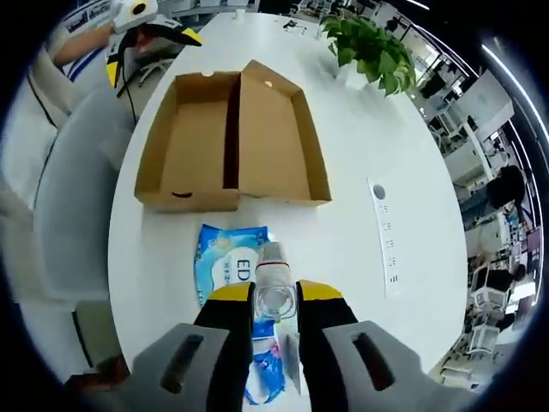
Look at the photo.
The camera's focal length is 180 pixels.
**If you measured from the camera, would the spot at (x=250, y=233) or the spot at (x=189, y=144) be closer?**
the spot at (x=250, y=233)

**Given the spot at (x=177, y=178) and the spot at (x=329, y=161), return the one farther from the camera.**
the spot at (x=329, y=161)

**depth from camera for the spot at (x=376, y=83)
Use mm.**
628 mm

